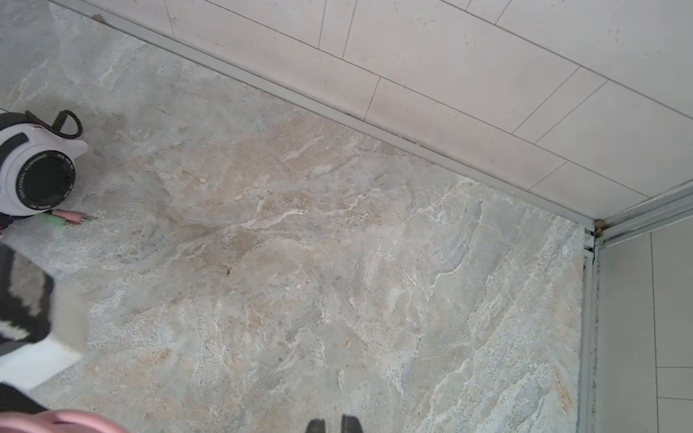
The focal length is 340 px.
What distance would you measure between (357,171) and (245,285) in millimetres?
229

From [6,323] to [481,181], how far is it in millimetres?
582

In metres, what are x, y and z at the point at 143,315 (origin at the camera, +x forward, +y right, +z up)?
(0.389, -0.244, -0.112)

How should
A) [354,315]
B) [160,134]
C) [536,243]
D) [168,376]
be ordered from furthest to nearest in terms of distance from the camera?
[536,243] > [160,134] > [354,315] > [168,376]

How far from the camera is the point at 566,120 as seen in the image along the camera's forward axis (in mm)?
482

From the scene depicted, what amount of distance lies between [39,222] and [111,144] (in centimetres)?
12.6

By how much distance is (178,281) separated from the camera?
16.20 inches

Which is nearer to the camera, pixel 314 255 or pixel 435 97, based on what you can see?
pixel 314 255

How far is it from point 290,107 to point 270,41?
8.9 cm

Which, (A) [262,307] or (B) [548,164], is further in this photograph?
(B) [548,164]

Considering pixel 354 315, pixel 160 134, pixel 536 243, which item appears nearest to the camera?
pixel 354 315

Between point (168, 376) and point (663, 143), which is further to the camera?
point (663, 143)

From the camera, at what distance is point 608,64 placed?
1.345ft

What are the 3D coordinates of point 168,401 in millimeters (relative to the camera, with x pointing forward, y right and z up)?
(362, -202, -196)

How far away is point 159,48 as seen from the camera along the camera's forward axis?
0.53m

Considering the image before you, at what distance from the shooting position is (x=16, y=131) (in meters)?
0.34

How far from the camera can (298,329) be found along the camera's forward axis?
1.385ft

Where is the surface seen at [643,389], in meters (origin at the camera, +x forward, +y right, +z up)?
(0.468, 0.411, -0.225)

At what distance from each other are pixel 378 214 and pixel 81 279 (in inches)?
15.32

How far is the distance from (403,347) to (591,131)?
375mm

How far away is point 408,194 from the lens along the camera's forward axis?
0.53 m

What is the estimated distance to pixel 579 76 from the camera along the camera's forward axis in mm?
429

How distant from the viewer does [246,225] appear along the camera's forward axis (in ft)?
1.50
